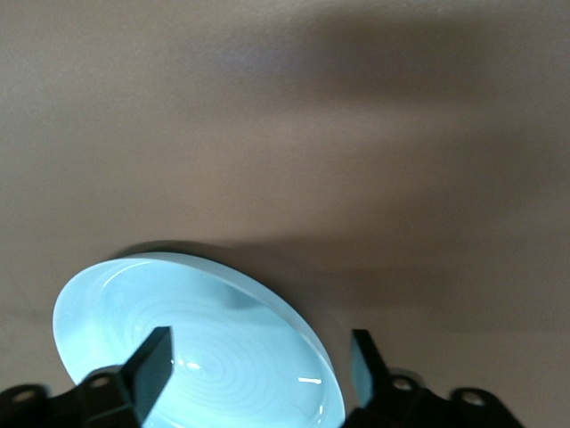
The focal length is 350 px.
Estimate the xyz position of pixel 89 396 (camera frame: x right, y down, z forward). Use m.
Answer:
(-0.059, 0.054, 0.102)

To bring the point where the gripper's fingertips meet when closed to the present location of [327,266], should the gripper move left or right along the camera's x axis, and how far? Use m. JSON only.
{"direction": "right", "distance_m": 0.030}

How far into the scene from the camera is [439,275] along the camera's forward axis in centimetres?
15.4

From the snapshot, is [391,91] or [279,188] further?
[279,188]

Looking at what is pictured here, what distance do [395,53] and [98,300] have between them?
0.212m

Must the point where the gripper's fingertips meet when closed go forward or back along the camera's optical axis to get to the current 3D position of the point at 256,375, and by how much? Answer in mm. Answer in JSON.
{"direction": "forward", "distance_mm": 50}

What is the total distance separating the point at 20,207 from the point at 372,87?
209mm

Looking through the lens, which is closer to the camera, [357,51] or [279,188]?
[357,51]

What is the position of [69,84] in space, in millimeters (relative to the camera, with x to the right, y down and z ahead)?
(-100, -60, 156)

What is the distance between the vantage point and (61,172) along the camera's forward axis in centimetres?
18.2

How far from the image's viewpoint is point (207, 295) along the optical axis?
0.630ft

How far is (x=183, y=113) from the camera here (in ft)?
0.490

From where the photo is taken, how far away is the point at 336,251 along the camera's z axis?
0.161 metres

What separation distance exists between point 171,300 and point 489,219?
16.9 centimetres

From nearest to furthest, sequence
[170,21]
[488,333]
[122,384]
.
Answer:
[122,384], [170,21], [488,333]

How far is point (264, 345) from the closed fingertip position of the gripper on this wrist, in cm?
3.9

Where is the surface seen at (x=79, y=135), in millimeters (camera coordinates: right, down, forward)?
(-102, -39, 168)

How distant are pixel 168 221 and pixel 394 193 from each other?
0.368 ft

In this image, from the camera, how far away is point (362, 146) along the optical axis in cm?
13.6

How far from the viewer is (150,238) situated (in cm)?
18.7

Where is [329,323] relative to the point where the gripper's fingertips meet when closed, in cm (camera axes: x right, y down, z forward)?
(3.3, -0.3, 1.9)

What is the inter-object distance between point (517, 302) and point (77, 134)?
219 millimetres

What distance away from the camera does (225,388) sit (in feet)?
0.746

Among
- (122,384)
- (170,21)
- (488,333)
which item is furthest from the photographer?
(488,333)

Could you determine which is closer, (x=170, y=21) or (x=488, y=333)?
(x=170, y=21)

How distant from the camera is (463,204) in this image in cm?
13.7
